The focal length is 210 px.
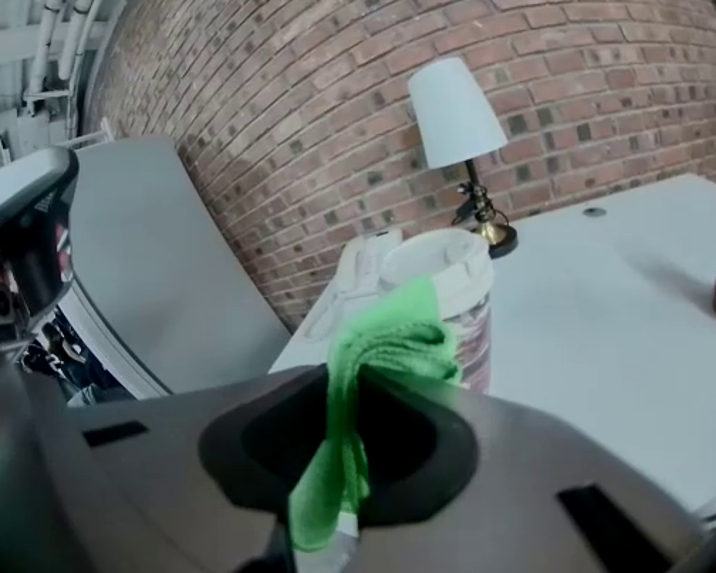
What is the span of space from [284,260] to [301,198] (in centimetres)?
27.5

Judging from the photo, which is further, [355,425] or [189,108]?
[189,108]

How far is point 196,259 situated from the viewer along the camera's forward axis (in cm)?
61.7

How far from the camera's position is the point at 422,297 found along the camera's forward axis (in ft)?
0.385

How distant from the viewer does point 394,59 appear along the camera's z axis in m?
0.328

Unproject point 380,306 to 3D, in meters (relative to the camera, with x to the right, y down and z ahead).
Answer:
(0.012, 0.011, 0.115)

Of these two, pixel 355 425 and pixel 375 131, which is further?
pixel 375 131

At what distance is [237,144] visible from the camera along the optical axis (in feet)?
1.794

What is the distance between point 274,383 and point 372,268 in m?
0.465

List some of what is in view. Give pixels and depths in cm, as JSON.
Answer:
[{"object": "upright lidded cup", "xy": [455, 286], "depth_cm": 12.8}, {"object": "green cloth", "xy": [388, 350], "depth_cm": 10.9}]

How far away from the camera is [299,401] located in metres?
0.081

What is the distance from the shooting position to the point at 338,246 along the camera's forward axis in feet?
2.252

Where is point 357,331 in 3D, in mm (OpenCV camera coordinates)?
(0, 24, 111)

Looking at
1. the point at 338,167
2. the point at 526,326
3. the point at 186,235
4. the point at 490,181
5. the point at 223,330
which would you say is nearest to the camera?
the point at 526,326

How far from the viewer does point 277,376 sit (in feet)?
0.288

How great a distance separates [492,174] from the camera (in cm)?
43.5

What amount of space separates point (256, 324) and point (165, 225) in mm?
494

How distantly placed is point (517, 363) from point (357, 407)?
0.778 ft
